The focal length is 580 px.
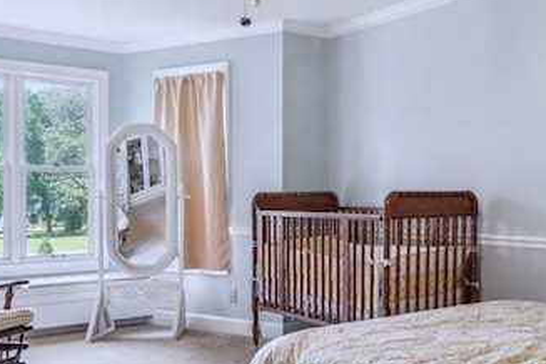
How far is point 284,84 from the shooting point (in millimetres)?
4464

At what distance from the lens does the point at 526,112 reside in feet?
10.3

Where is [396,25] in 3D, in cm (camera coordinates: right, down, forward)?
(88, -110, 403)

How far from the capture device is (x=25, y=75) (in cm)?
512

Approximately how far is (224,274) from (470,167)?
2199 millimetres

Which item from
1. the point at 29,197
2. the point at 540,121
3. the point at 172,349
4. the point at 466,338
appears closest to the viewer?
the point at 466,338

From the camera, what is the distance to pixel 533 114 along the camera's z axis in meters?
3.12

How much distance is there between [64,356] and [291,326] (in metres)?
1.56

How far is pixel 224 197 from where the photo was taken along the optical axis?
4769mm

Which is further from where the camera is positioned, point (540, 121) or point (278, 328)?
point (278, 328)

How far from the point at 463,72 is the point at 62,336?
11.8 ft

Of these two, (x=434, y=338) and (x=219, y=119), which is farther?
(x=219, y=119)

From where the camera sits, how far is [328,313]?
348 cm

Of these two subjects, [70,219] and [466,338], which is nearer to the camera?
[466,338]

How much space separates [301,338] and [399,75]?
2607 millimetres

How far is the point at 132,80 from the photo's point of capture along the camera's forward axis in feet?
17.8

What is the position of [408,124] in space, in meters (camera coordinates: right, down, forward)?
(0.94, -0.40, 3.93)

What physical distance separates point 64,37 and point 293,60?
203 cm

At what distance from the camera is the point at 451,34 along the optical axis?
3.62 metres

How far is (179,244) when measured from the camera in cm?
475

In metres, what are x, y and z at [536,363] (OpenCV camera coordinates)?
(0.72, 0.49, 1.48)

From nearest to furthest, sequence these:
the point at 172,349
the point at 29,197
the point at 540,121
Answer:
the point at 540,121 → the point at 172,349 → the point at 29,197

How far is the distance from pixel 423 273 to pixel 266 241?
1.31 m
